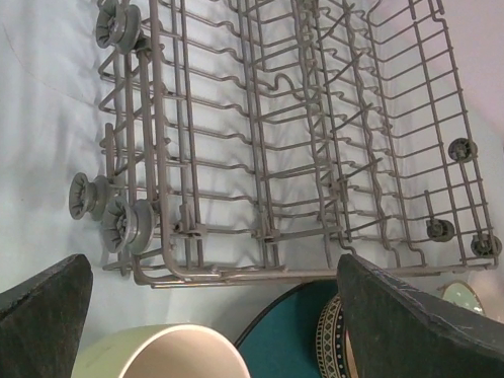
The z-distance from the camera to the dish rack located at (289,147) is 43.8 centimetres.
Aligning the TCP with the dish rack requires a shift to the right.
